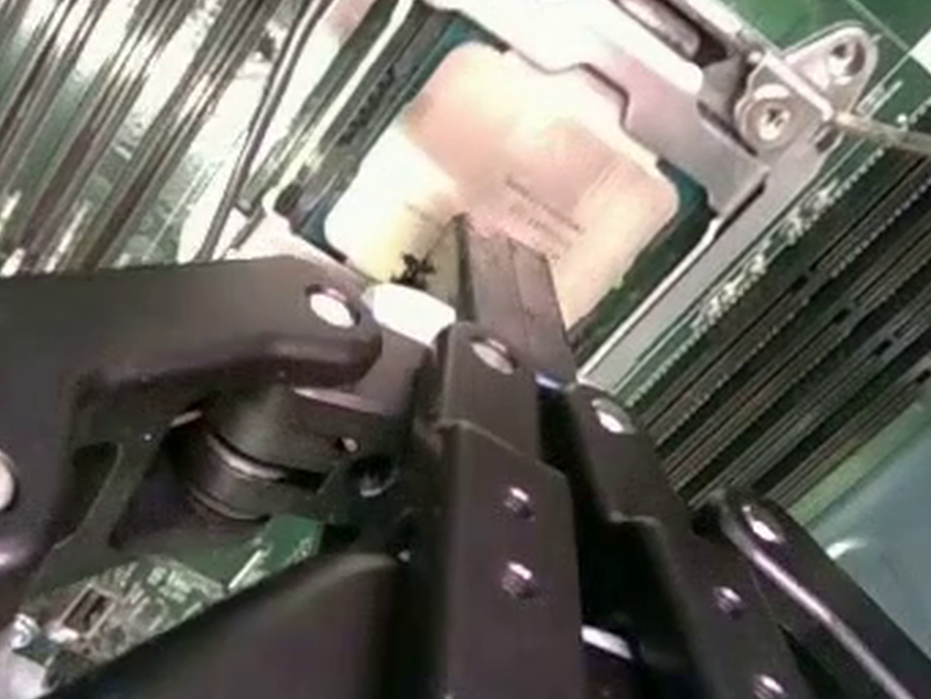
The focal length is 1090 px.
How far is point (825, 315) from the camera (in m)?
0.177
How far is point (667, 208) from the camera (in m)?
0.164
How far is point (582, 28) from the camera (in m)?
0.149
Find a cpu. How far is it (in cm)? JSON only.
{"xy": [566, 148], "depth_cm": 15.9}
